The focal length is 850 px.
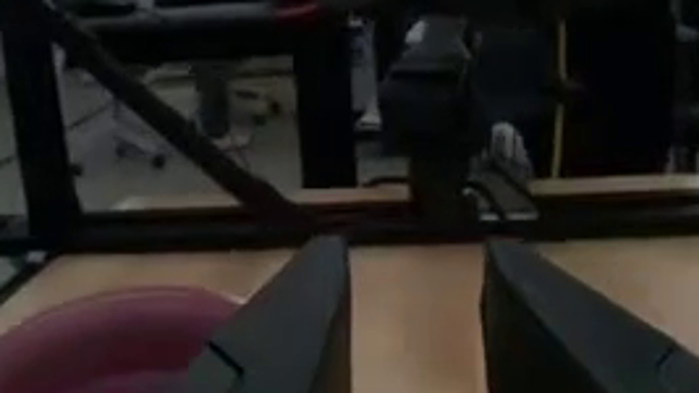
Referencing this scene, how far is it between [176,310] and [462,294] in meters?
0.285

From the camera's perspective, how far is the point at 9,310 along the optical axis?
2.232ft

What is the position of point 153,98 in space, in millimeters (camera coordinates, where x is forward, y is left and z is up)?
(752, 177, 88)

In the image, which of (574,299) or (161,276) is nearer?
(574,299)

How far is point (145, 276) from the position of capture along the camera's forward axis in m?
0.738

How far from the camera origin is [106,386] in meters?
0.412

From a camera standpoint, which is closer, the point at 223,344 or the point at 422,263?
the point at 223,344

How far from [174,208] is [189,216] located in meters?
0.023

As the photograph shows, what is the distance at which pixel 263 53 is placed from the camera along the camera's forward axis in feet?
3.603

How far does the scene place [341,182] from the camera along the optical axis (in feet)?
3.564

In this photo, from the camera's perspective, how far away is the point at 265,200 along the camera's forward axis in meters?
0.778

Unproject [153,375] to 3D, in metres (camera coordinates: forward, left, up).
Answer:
(0.421, 0.097, -0.087)

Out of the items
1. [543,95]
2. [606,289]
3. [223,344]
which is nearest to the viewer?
[223,344]

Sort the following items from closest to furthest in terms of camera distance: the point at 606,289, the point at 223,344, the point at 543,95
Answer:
the point at 223,344, the point at 606,289, the point at 543,95

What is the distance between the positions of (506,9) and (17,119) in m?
0.441

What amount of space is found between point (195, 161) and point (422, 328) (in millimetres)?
277

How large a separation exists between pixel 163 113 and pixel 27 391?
0.407m

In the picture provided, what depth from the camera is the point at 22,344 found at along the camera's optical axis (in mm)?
390

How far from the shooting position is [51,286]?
2.374 feet

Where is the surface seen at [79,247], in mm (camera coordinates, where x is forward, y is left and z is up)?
(804, 257, -48)

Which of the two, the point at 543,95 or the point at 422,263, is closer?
the point at 422,263

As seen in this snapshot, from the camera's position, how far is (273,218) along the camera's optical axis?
78.6cm
